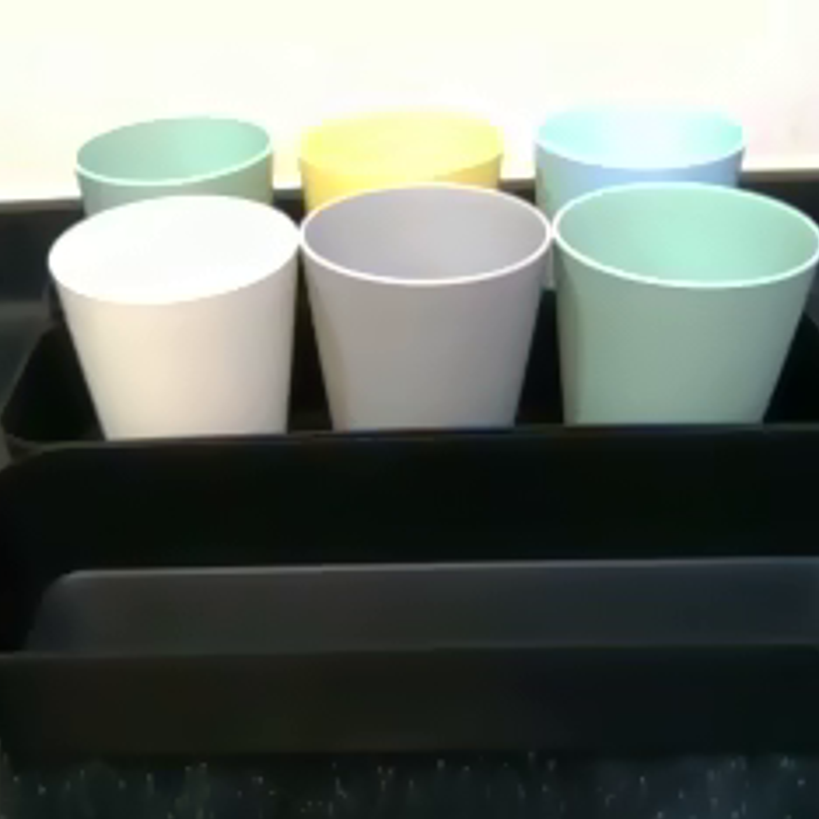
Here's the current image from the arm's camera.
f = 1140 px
In the camera image, the yellow cup @ (404, 148) is absent from which side of the mint cup @ (638, 330): left or right? Format: JSON
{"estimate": "right"}
Seen from the camera, which direction should I sweep my arm to get from the yellow cup @ (404, 148) over to the green cup @ (169, 152): left or right? Format: JSON
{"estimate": "left"}
Gust hitting the black tray @ (568, 589) on its outward-facing side: would it move left or right in the photo? Format: JSON
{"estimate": "left"}
Suppose the left side of the image were blacked out. Would the green cup @ (169, 152) be hidden? Format: JSON
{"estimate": "yes"}
